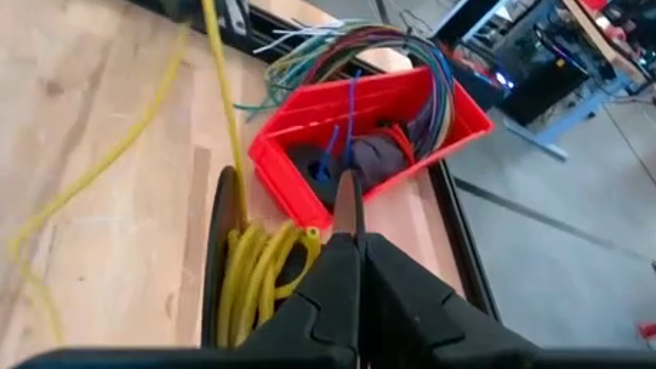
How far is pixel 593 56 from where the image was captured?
3130 mm

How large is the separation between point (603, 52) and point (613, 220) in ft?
4.241

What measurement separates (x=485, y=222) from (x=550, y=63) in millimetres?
1461

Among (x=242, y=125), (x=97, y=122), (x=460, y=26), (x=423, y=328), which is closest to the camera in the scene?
(x=423, y=328)

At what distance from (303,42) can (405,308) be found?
1.809ft

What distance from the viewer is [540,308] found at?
7.350ft

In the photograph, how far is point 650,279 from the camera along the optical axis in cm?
317.5

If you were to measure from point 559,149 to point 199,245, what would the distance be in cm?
376.6

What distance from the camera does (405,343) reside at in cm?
6.9

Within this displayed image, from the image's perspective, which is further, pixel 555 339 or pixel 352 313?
pixel 555 339

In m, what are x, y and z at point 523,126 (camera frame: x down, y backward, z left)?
(-0.441, -3.518, -1.484)

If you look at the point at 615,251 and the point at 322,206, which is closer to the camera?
the point at 322,206

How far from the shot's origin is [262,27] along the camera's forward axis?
580 mm

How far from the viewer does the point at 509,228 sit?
2528 millimetres

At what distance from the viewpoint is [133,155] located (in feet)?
1.229

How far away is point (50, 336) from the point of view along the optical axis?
267 mm

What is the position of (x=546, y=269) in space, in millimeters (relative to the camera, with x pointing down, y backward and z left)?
(453, -2487, -1164)

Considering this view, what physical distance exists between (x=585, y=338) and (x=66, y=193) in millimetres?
2574

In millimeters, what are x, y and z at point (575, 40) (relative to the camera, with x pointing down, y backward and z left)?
(-1006, -3224, -1727)

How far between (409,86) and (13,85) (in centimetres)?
40.2

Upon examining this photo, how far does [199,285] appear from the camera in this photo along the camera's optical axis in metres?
0.341

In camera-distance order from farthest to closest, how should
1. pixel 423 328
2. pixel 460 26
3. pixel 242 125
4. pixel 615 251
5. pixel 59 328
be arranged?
pixel 615 251, pixel 460 26, pixel 242 125, pixel 59 328, pixel 423 328
